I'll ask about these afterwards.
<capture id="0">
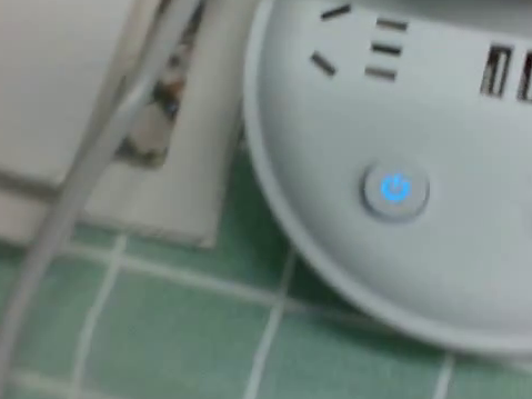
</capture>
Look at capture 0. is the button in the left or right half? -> right
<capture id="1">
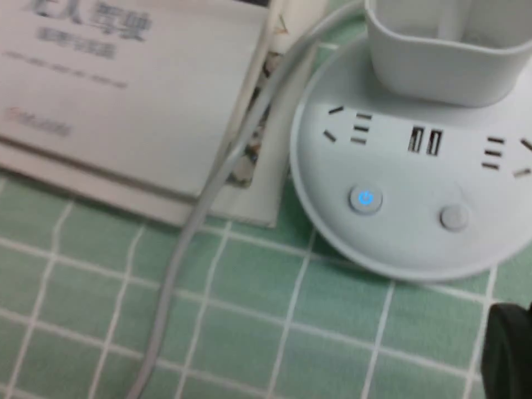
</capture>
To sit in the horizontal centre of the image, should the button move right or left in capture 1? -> left
